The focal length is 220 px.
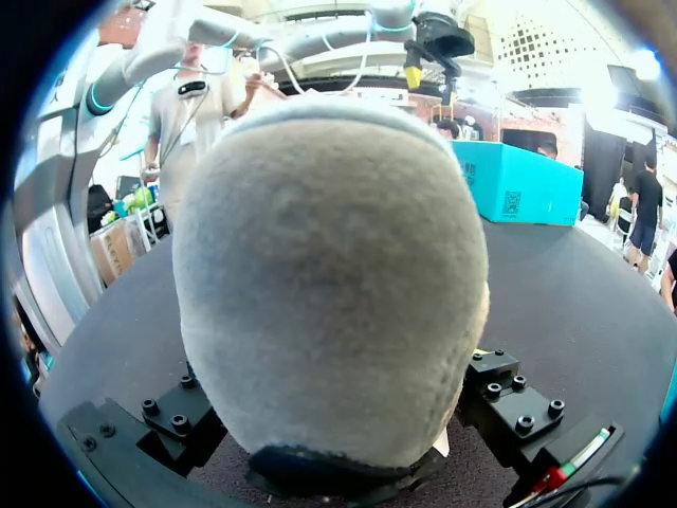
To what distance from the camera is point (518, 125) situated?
3.79m

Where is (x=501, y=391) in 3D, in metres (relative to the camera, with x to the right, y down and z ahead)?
(0.051, 0.045, 0.054)

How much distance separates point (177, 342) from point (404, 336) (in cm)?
18.2

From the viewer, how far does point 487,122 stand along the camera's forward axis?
161.76 inches

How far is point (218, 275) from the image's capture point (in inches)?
1.53

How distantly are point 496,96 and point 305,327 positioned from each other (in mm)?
6531

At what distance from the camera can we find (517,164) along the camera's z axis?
10.89 inches

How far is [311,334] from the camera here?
0.131 ft

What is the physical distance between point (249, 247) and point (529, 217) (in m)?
0.47

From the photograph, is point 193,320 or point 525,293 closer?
point 193,320

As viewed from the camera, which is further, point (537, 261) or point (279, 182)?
point (537, 261)

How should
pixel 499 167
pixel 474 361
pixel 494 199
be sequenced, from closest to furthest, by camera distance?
pixel 474 361 → pixel 499 167 → pixel 494 199

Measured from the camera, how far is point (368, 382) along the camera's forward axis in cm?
4.1

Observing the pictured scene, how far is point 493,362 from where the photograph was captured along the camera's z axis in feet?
0.21

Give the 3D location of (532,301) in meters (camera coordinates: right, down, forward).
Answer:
(0.166, 0.038, 0.155)

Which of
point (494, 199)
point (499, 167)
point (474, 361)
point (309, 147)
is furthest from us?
point (494, 199)

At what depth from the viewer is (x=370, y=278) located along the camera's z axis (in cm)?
4.0

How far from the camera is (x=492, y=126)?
13.569 feet

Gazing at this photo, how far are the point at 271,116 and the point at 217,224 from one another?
0.083 ft

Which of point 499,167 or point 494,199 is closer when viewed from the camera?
point 499,167

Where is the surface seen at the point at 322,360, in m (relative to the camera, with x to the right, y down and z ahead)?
(-0.006, 0.019, 0.040)

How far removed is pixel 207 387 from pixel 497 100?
258.73 inches
